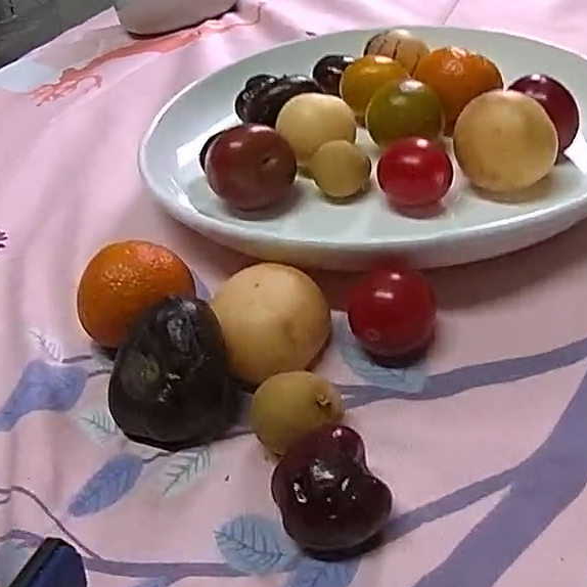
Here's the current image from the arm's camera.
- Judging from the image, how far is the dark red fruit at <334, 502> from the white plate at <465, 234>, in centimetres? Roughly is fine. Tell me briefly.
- From the dark red fruit at <334, 502> to the white plate at <465, 234> it is 10cm.
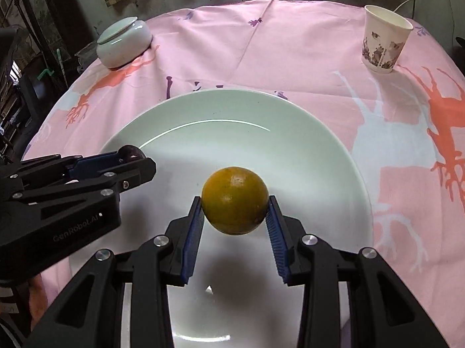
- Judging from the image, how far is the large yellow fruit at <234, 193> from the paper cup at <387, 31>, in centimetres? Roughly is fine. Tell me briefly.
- From the large yellow fruit at <234, 193> to the paper cup at <387, 31> it is 26cm.
